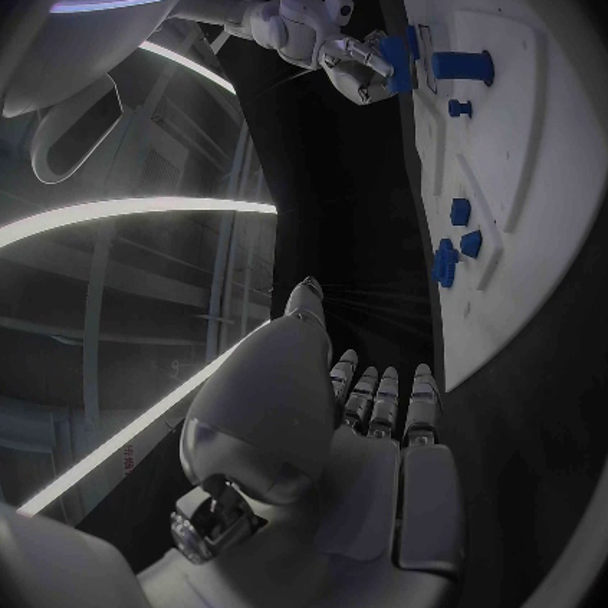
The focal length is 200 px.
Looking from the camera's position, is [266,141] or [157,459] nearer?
[157,459]

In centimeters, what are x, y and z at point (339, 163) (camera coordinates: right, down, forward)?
(23.3, -71.8, 112.5)

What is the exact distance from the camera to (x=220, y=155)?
2.25m

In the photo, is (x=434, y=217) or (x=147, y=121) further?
(x=147, y=121)

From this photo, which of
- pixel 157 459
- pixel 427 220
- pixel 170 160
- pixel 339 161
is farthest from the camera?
pixel 170 160

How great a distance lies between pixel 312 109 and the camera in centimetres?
92.9

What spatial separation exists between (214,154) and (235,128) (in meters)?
0.52

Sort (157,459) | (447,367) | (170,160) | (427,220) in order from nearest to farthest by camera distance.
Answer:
(447,367) < (427,220) < (157,459) < (170,160)

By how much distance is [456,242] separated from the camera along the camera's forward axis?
185 mm

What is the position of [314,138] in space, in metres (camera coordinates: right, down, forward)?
(0.068, -0.823, 1.062)

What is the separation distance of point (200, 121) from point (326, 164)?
1.91 metres

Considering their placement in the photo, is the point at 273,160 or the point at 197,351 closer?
the point at 273,160

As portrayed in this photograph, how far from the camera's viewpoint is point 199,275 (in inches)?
94.38

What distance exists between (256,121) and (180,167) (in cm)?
134.3

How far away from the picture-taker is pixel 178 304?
85.69 inches

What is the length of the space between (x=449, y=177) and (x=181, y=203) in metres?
1.59

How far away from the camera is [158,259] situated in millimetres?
1854

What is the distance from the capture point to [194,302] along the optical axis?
2.39 meters

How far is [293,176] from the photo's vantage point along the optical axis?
1315mm

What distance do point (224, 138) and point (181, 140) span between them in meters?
0.71

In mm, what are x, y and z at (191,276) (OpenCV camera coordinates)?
(-1456, -287, 2301)

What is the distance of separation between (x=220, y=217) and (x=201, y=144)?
85.8 centimetres

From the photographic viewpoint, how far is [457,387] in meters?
0.19
